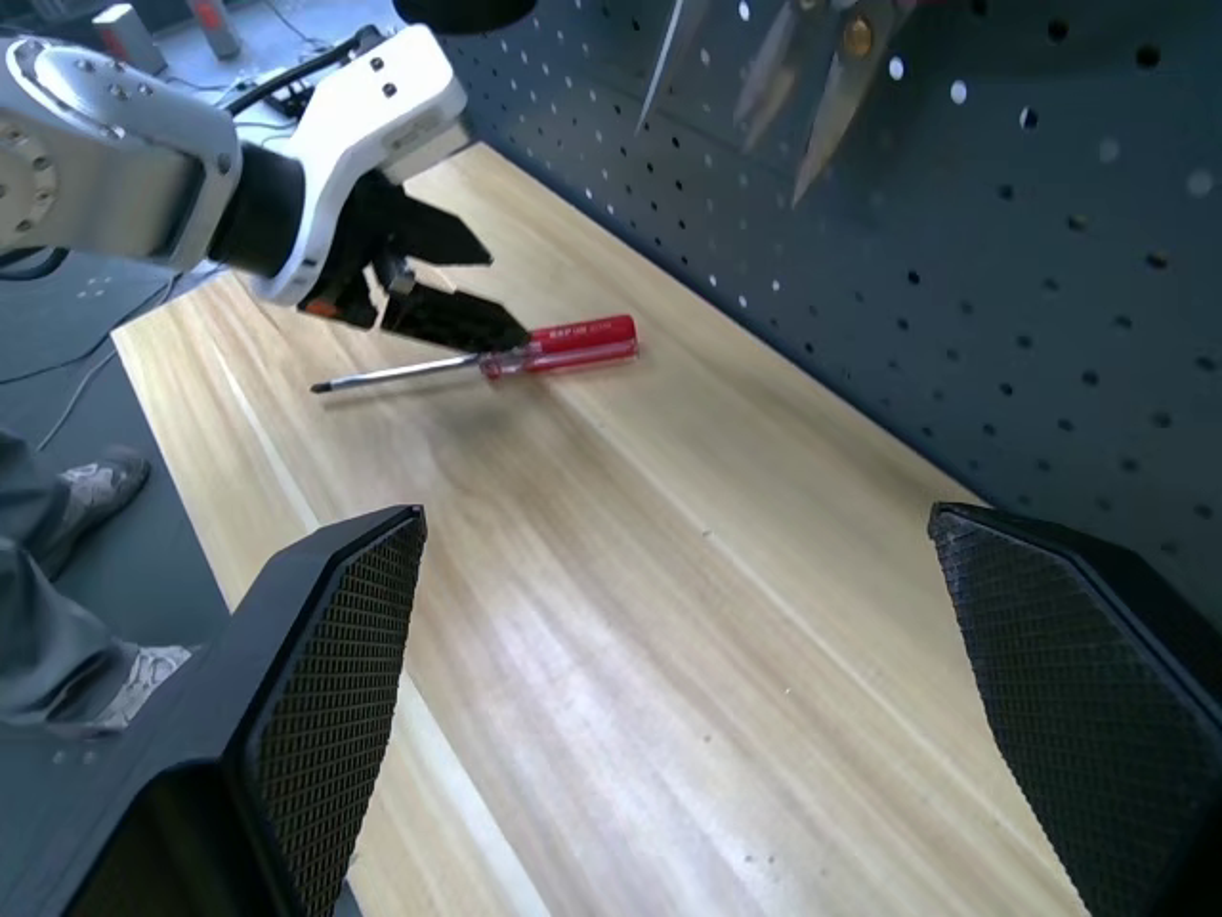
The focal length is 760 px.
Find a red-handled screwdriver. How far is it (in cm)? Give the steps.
Pixel: (592, 342)
Endpoints: (313, 384), (634, 336)
Span in pixels = √((634 − 313)² + (384 − 336)²) = 325 px
True span ≈ 18.1 cm
Distance = focal length × true span / span in pixels = 760 × 18.1 / 325 = 42.3 cm
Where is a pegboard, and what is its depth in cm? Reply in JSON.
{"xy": [995, 272], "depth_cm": 24.6}
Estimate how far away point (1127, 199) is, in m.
0.20
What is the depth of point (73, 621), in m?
1.01
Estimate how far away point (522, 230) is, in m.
0.49
